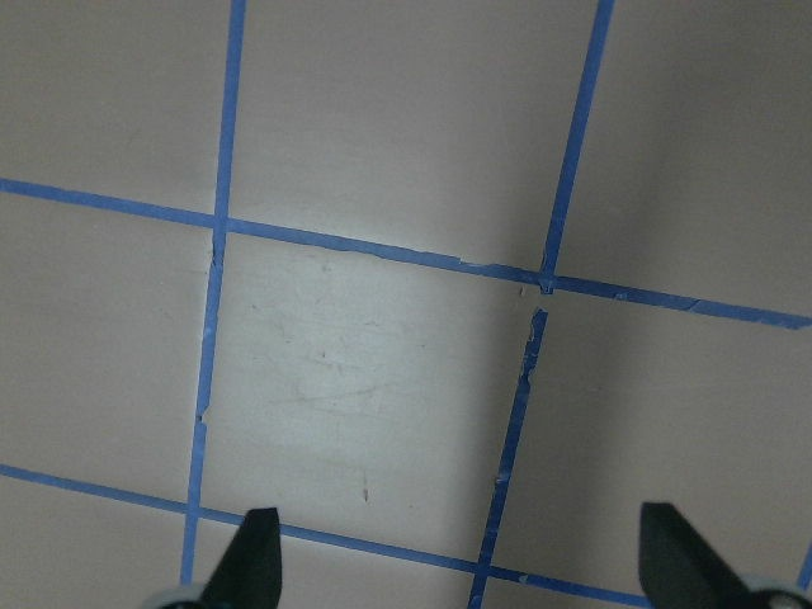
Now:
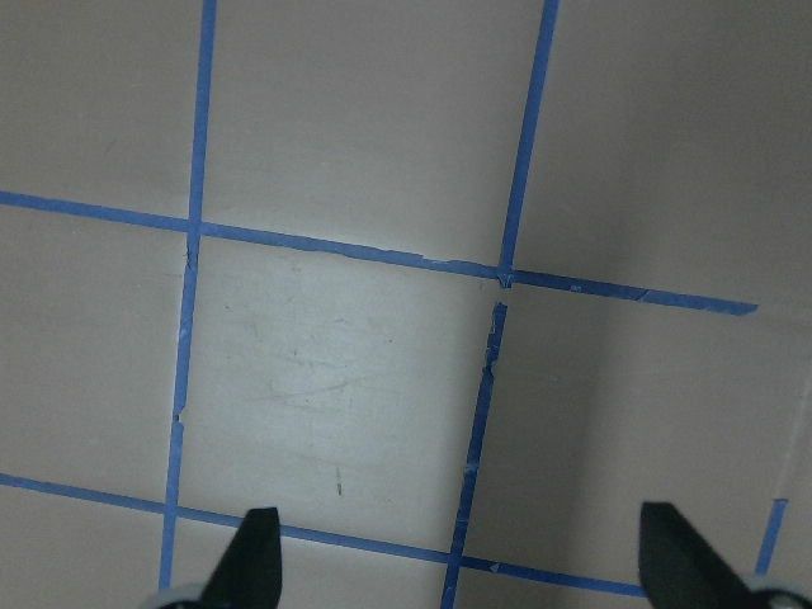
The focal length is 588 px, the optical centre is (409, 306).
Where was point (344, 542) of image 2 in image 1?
[369, 548]
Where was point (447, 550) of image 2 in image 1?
[474, 559]
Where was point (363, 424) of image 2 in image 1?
[392, 430]
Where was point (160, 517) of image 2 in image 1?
[182, 517]
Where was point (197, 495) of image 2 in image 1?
[219, 496]
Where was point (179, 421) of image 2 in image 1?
[202, 422]
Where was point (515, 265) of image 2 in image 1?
[557, 271]
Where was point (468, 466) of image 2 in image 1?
[500, 476]
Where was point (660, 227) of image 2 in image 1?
[714, 235]
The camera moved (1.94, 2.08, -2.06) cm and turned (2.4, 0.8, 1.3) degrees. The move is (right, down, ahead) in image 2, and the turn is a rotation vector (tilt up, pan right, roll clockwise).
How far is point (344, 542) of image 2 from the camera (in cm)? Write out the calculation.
Match in image 1: (369, 548)
Lens distortion: small
Without the rotation = (369, 548) rotated by (-2.4, -0.8, -1.3) degrees = (366, 579)
Disparity in y = 579 − 542 = 37 px
Pixels from centre = 579 − 306 = 273 px
Depth = (focal length × move down − pixels from centre × move ahead) ÷ disparity = (588 × 2.08 − 273 × (-2.06)) ÷ 37 = (1223.04 − (-562.38)) ÷ 37 = 1785.42 ÷ 37 = 48.3 cm
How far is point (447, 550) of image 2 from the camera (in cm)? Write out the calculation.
Match in image 1: (474, 559)
Lens distortion: small
Without the rotation = (474, 559) rotated by (-2.4, -0.8, -1.3) degrees = (473, 587)
Disparity in y = 587 − 550 = 37 px
Pixels from centre = 587 − 306 = 281 px
Depth = (focal length × move down − pixels from centre × move ahead) ÷ disparity = (588 × 2.08 − 281 × (-2.06)) ÷ 37 = (1223.04 − (-578.86)) ÷ 37 = 1801.9 ÷ 37 = 48.7 cm
